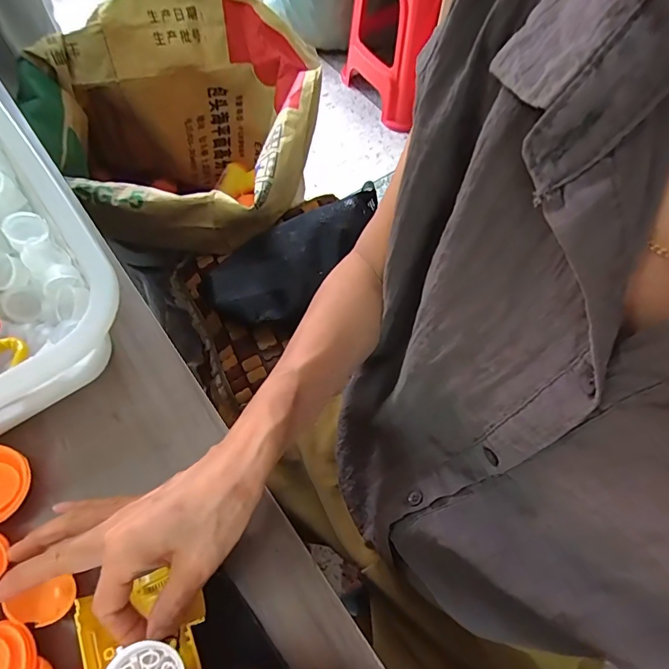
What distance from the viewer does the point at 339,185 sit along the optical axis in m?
1.427

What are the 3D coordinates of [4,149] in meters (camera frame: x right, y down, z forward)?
(-0.274, -0.151, 0.375)

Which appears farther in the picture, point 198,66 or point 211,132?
point 211,132

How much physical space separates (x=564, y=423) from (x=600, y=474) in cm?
3.2

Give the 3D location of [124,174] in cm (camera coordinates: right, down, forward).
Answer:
(-45.0, -33.7, 96.4)

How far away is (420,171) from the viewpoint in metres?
0.256

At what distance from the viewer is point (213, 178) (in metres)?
0.955

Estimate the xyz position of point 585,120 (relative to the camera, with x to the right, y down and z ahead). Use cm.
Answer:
(8.3, -7.0, 15.1)

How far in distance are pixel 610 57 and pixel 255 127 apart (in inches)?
33.29

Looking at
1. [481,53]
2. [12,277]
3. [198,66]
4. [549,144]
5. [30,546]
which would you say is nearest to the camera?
[549,144]

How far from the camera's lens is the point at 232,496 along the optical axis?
0.785 feet

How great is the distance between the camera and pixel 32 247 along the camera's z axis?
0.334m

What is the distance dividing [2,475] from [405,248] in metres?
0.320

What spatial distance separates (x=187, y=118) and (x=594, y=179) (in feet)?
2.687

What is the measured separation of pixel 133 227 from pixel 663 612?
69.8 cm

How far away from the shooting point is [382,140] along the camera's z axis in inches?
58.78

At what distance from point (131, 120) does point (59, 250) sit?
57.2 centimetres

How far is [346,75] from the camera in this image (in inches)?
62.39

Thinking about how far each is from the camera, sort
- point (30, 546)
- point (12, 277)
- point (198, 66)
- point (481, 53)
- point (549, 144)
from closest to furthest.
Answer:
point (549, 144)
point (481, 53)
point (30, 546)
point (12, 277)
point (198, 66)

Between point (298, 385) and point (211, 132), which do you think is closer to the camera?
point (298, 385)

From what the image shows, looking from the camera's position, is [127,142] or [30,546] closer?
[30,546]

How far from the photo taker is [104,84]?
714 mm

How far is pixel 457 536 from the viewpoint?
0.964ft
